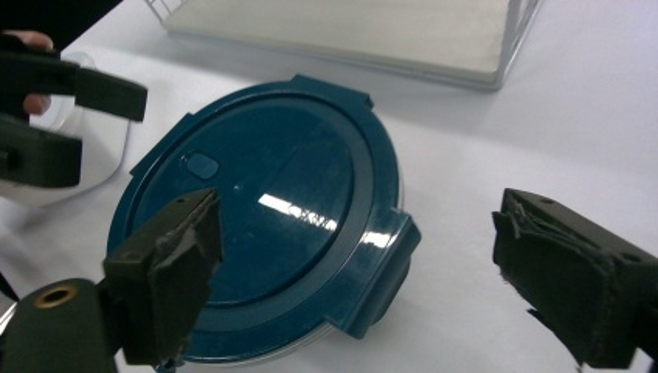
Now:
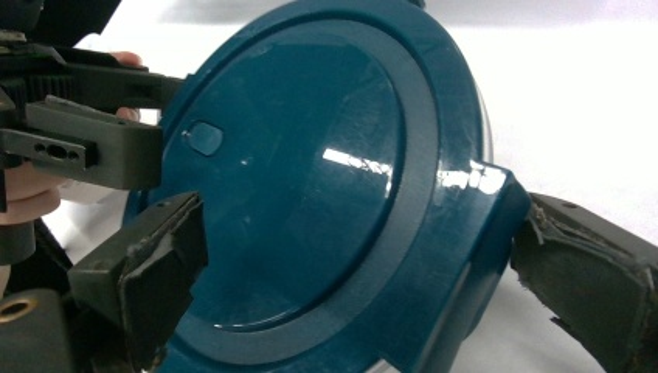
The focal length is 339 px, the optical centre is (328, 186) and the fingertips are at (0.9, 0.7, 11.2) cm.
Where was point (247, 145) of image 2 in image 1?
[239, 176]
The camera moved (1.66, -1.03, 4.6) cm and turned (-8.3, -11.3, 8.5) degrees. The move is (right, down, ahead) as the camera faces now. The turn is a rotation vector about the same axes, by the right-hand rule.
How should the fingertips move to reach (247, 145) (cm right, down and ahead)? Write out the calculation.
Same point in image 1: (239, 176)
Lens distortion: small
Without the rotation = (239, 176) rotated by (8.3, 11.3, -8.5) degrees = (303, 136)
Parallax in x = 303 - 247 = 56 px
Pixels from centre = 303 - 328 = -25 px
Depth = (focal length × move right - pixels from centre × move ahead) / parallax = (339 × 1.66 - (-25) × 4.6) / 56 = (562.74 - (-115)) / 56 = 677.74 / 56 = 12.1 cm
Right of the camera = (x - centre x) × depth / focal length = (247 - 328) × 12.1 / 339 = -2.9 cm
Down from the camera = (y - centre y) × depth / focal length = (145 - 186) × 12.1 / 339 = -1.5 cm
Offset = (right, down, depth) - fingertips = (-2.9, -1.5, 12.1) - (0.9, 0.7, 11.2) = (-3.8, -2.2, 0.9) cm
Between the fingers? maybe
